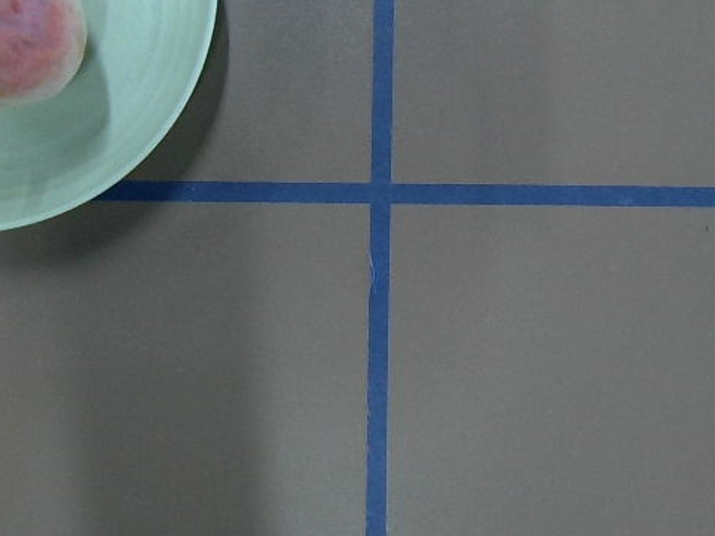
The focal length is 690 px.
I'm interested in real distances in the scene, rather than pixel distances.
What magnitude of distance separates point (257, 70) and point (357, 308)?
129 millimetres

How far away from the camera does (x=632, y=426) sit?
0.35 meters

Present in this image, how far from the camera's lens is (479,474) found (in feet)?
1.15

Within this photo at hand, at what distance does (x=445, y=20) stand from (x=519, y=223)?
10.9 centimetres

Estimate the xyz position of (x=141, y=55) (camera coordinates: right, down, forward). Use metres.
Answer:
(-0.104, -0.102, 0.332)

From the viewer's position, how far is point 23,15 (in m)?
0.27

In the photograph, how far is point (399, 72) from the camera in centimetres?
34.5

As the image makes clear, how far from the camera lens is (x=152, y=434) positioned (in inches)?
13.53

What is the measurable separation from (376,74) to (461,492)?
0.709 ft

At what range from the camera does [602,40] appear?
34.8cm

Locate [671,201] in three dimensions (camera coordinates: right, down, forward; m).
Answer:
(0.160, -0.034, 0.350)

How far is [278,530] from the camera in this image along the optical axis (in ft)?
1.14

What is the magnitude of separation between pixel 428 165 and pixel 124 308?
16.8 centimetres

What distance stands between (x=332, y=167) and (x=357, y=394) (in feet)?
0.38

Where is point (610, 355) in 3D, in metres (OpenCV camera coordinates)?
(0.130, 0.045, 0.350)

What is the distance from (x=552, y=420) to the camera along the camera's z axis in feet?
1.15

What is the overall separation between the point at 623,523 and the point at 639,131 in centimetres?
20.2

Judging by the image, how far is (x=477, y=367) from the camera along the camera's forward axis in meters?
0.35
